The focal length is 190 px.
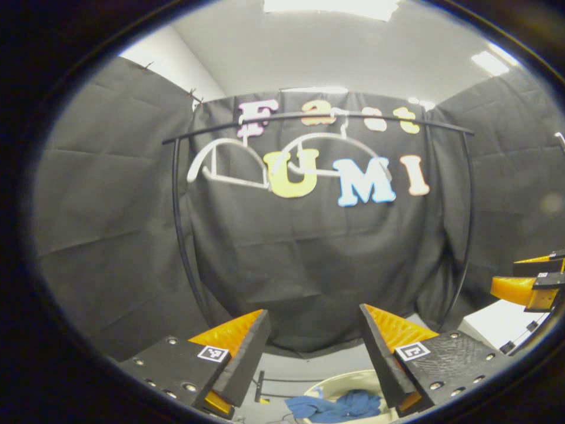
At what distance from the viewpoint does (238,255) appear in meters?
1.184

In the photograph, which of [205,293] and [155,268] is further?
[205,293]

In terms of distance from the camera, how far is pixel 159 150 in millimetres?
992

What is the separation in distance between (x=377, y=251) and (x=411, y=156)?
2.741 ft

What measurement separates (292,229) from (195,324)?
3.378 feet

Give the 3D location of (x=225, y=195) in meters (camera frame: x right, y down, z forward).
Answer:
(-0.378, -0.124, 1.201)

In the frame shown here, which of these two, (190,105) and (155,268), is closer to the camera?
(155,268)

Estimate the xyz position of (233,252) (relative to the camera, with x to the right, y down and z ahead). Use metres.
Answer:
(-0.330, 0.297, 1.189)

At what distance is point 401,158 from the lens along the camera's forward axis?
3.679 feet

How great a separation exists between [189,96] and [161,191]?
1.057 meters

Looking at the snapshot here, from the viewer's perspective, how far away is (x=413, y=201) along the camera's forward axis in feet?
3.604

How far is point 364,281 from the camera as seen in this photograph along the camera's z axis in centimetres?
109.4

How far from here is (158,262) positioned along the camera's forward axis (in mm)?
897

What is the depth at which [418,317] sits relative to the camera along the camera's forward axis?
1104 millimetres

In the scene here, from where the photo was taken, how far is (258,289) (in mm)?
1147

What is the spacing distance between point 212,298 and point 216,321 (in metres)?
0.202

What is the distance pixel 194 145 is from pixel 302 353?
1.982 meters

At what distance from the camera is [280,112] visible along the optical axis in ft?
4.024

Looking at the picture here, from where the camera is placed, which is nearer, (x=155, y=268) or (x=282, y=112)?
(x=155, y=268)

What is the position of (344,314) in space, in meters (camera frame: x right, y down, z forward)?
(0.402, 0.821, 1.090)

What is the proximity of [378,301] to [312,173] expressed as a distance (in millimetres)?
1174
